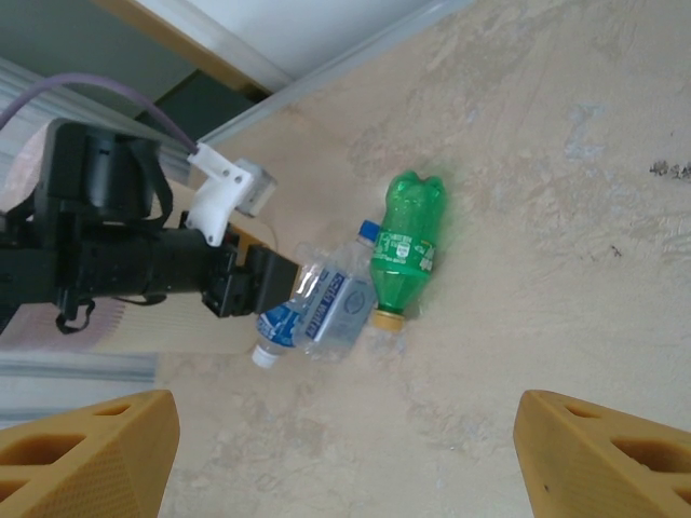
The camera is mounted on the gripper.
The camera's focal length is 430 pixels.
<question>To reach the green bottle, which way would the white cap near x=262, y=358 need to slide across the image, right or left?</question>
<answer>Right</answer>
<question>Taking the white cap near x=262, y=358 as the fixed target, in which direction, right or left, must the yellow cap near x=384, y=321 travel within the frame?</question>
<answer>Left</answer>
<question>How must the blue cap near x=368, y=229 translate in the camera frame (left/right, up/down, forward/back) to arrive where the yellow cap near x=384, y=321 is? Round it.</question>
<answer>Right: 1 inch, down: 4 inches, back: 2 inches</answer>
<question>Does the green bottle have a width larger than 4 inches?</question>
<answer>No</answer>
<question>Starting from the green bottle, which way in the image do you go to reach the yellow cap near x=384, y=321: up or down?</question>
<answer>Down</answer>
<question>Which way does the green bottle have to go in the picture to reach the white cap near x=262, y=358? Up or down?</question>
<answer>Down</answer>
